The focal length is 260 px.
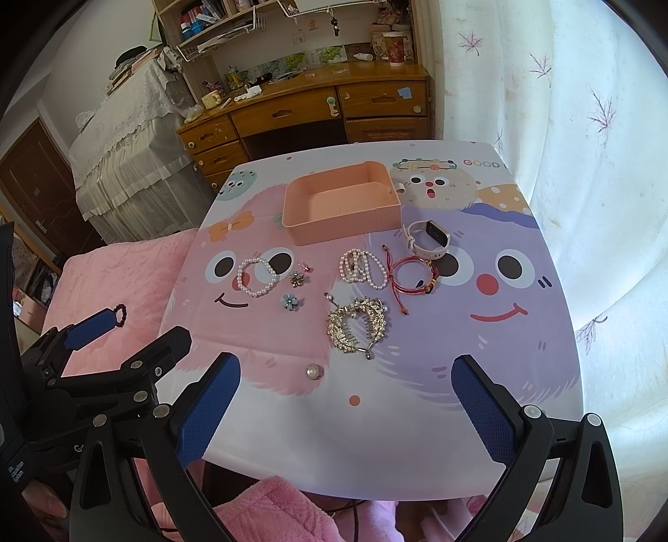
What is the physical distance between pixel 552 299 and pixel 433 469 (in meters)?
0.275

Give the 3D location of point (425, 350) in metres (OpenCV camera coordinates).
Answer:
(0.094, 0.075, 0.286)

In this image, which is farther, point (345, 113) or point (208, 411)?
point (345, 113)

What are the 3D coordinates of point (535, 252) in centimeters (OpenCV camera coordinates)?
(29.7, -5.5, 31.8)

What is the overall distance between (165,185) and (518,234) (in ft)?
5.131

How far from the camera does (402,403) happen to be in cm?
26.1

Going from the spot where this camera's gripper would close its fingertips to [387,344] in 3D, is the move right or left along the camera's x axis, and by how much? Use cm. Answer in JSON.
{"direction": "right", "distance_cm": 4.9}

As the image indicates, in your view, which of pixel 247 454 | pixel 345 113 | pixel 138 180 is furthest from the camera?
pixel 138 180

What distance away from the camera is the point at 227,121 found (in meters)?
0.889

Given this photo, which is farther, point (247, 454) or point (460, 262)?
point (460, 262)

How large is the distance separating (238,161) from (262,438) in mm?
1247

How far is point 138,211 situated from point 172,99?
0.780 meters

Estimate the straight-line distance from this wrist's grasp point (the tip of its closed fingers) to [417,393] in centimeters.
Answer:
17.6

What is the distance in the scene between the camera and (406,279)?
337 mm

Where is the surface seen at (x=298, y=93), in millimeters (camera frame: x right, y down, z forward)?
(-183, -757, 779)

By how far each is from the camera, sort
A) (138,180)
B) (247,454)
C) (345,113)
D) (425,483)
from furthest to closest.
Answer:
(138,180)
(345,113)
(247,454)
(425,483)

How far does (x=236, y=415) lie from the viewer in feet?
0.929

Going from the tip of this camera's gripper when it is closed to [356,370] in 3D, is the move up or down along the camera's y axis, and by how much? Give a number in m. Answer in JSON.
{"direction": "down", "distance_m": 0.061}

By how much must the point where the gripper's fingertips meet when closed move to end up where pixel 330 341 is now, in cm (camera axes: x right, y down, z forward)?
(-2.0, 3.2, 18.5)

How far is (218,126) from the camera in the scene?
90.8cm

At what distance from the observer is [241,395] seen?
11.69 inches

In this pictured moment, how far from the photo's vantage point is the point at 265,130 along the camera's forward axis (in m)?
0.940

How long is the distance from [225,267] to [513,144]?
1.946 feet

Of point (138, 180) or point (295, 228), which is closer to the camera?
point (295, 228)

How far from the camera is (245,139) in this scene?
1005 mm

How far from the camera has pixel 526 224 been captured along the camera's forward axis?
34.6 centimetres

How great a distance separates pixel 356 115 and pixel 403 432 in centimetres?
103.6
